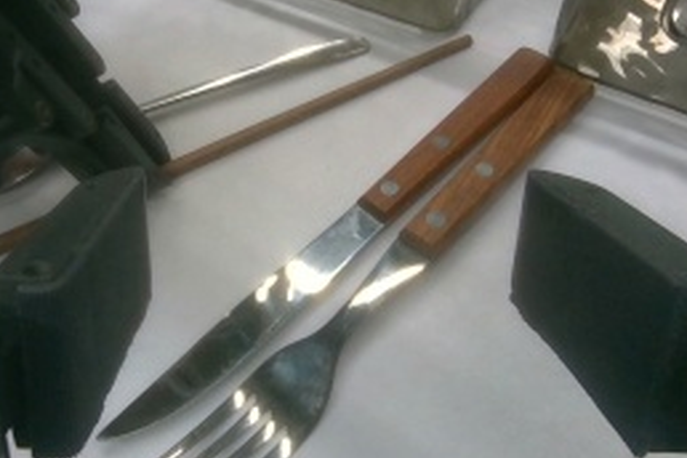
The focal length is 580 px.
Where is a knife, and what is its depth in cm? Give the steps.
Position in the image: (288, 291)
Endpoints: (135, 429), (545, 57)
Apparent size = √((545 − 135)² + (429 − 57)²) = 554 px
Physical size ≈ 19.3 cm
Depth = focal length × physical size ÷ apparent size = 580 × 19.3 ÷ 554 = 20.2 cm
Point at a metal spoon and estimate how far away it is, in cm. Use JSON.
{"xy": [3, 169], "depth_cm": 24.0}
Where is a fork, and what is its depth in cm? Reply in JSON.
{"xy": [262, 424], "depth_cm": 16.3}
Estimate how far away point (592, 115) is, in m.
0.214
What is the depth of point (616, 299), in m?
0.075
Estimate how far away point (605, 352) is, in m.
0.078
